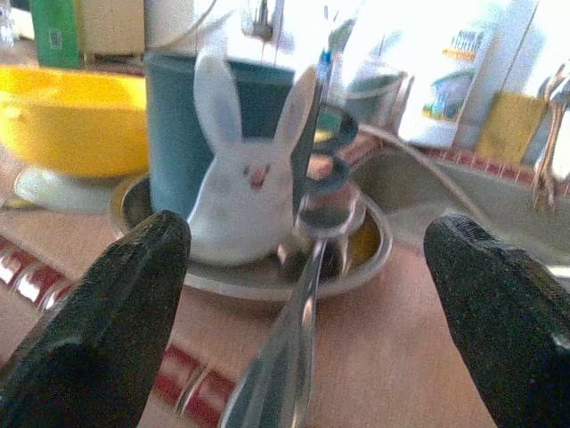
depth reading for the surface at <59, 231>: 0.195 meters
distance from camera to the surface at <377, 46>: 0.579 meters
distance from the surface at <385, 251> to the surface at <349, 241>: 0.022 meters
